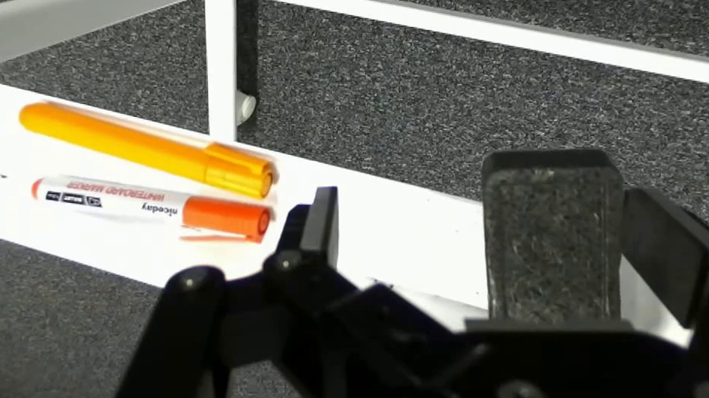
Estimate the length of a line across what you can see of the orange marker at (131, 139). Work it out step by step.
True size ≈ 13.8 cm
Edge pixels: (24, 108), (272, 181)
Size in pixels = √((272 - 24)² + (181 - 108)²) = 259 px
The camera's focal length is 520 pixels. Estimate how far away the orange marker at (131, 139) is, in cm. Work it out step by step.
Distance = focal length × true size / size in pixels = 520 × 13.8 / 259 = 27.7 cm
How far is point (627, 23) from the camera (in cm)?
91.0
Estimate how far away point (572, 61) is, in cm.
96.0
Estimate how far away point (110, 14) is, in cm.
69.1
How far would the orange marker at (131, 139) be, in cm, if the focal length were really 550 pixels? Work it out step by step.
Distance = focal length × true size / size in pixels = 550 × 13.8 / 259 = 29.3 cm
